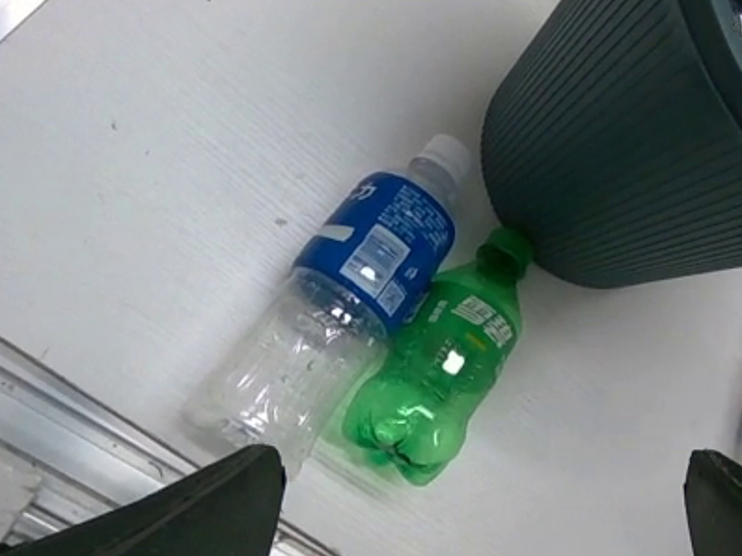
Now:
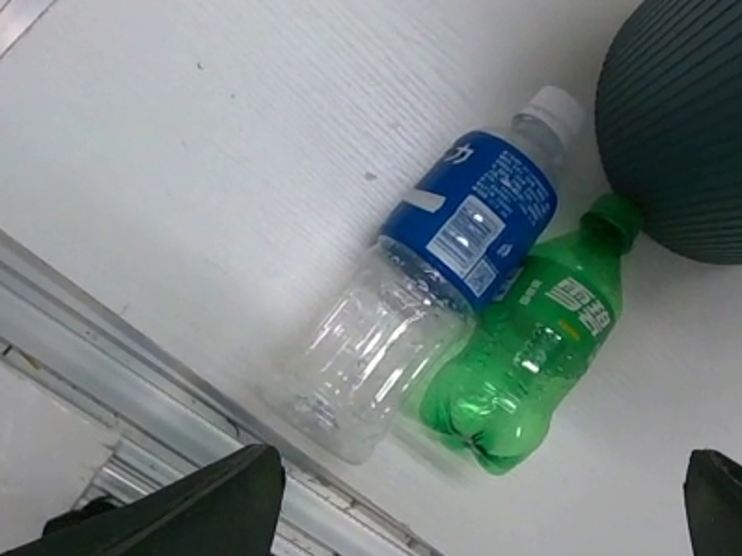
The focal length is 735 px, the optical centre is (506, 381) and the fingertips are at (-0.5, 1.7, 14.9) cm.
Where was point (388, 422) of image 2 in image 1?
[313, 440]
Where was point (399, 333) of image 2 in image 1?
[319, 353]
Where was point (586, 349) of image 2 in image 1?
[493, 360]
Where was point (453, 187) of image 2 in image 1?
[361, 219]
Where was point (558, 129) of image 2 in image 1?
[450, 170]
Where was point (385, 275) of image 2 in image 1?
[302, 302]
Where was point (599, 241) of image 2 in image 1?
[495, 269]
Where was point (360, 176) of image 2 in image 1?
[271, 221]
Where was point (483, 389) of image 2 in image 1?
[401, 401]
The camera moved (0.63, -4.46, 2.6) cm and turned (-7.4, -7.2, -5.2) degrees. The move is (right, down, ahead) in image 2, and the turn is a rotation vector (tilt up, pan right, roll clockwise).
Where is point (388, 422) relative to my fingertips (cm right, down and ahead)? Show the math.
Same point in image 1: (313, 440)
Lens distortion: small
Without the rotation = (313, 440) rotated by (7.4, 7.2, 5.2) degrees = (409, 331)
Disparity in y = 331 − 422 = -91 px
Pixels from centre = 331 − 381 = -50 px
Depth = (focal length × move down − pixels from centre × move ahead) ÷ disparity = (735 × (-4.46) − (-50) × 2.6) ÷ (-91) = (-3278.1 − (-130)) ÷ (-91) = -3148.1 ÷ (-91) = 34.6 cm
Right of the camera = (x − centre x) × depth ÷ focal length = (388 − 506) × 34.6 ÷ 735 = -5.6 cm
Down from the camera = (y − centre y) × depth ÷ focal length = (422 − 381) × 34.6 ÷ 735 = 1.9 cm
Offset = (right, down, depth) − fingertips = (-5.6, 1.9, 34.6) − (-0.5, 1.7, 14.9) = (-5.1, 0.2, 19.7) cm
Between the fingers? no
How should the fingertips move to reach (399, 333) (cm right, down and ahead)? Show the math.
Same point in image 1: (319, 353)
Lens distortion: small
Without the rotation = (319, 353) rotated by (7.4, 7.2, 5.2) degrees = (420, 246)
Disparity in y = 246 − 333 = -87 px
Pixels from centre = 246 − 381 = -135 px
Depth = (focal length × move down − pixels from centre × move ahead) ÷ disparity = (735 × (-4.46) − (-135) × 2.6) ÷ (-87) = (-3278.1 − (-351)) ÷ (-87) = -2927.1 ÷ (-87) = 33.6 cm
Right of the camera = (x − centre x) × depth ÷ focal length = (399 − 506) × 33.6 ÷ 735 = -4.9 cm
Down from the camera = (y − centre y) × depth ÷ focal length = (333 − 381) × 33.6 ÷ 735 = -2.2 cm
Offset = (right, down, depth) − fingertips = (-4.9, -2.2, 33.6) − (-0.5, 1.7, 14.9) = (-4.4, -3.9, 18.7) cm
Between the fingers? no
